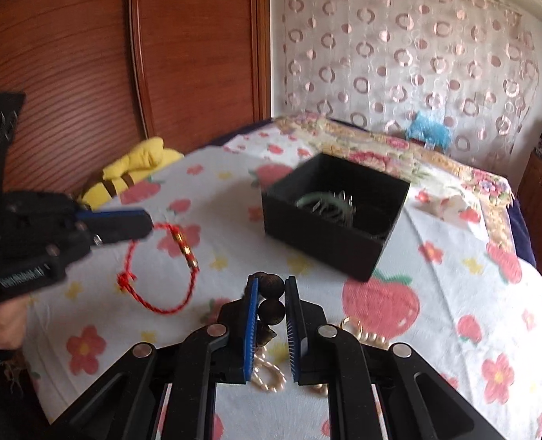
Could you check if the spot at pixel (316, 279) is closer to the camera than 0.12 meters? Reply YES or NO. NO
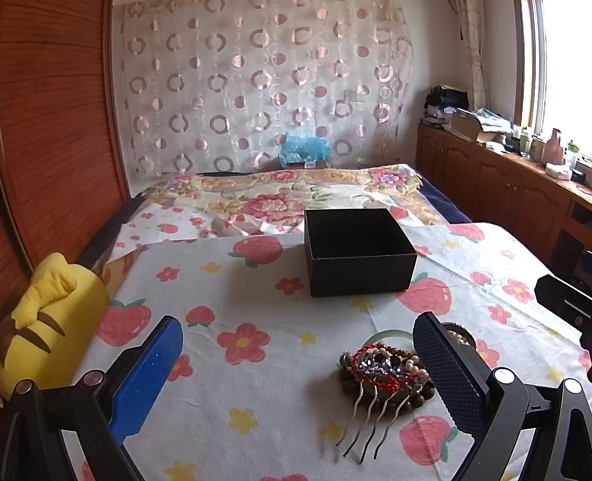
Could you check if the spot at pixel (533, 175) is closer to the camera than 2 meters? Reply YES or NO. YES
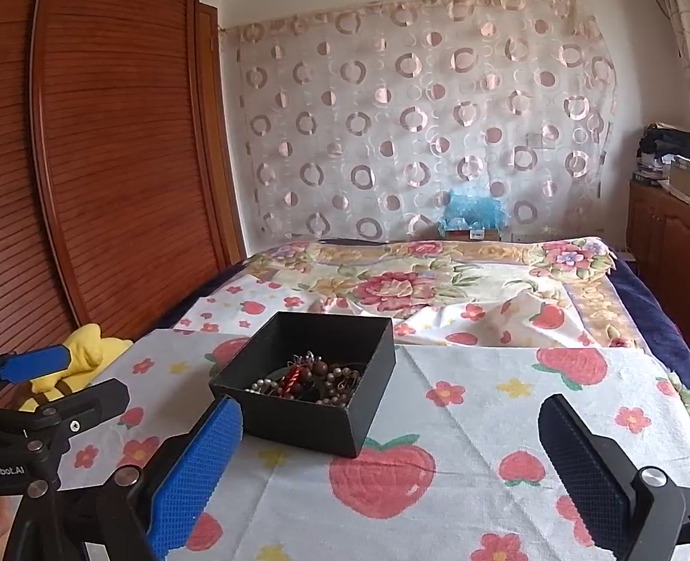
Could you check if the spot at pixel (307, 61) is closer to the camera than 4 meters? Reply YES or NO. YES
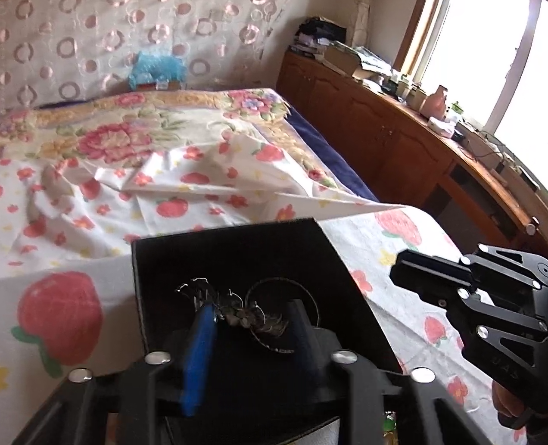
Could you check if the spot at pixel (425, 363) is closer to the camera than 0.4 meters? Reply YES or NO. YES
